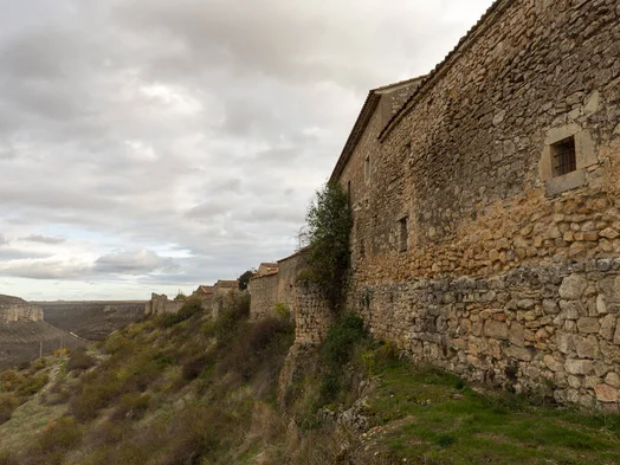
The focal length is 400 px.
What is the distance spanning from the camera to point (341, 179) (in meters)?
16.2

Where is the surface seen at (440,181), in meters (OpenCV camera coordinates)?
(2.33, -0.91, 7.17)

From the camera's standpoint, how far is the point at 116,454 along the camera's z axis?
42.2 ft

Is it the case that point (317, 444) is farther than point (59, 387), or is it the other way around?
point (59, 387)

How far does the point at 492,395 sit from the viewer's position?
5011 mm

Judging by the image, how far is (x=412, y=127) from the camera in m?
8.61

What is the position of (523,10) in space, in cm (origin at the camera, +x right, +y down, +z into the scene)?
(269, -281, 510)

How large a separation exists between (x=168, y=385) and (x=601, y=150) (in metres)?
21.2

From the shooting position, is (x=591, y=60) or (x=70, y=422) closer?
(x=591, y=60)

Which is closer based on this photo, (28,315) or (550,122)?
(550,122)

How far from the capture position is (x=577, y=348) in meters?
4.07

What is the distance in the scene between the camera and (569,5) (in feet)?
14.3

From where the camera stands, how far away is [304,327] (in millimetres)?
13427

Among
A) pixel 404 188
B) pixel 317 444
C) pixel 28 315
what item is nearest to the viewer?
pixel 317 444

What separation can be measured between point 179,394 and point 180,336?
1254cm

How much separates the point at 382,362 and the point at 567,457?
537 cm

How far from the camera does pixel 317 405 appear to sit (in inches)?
362

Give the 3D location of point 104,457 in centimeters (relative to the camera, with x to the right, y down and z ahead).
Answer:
(-697, 763, 1331)

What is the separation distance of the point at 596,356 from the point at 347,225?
32.7 ft

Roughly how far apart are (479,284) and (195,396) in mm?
14920

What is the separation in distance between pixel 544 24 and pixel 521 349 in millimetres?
3860

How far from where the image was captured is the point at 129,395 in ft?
64.0

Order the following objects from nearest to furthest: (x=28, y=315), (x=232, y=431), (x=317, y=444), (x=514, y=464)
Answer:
(x=514, y=464), (x=317, y=444), (x=232, y=431), (x=28, y=315)
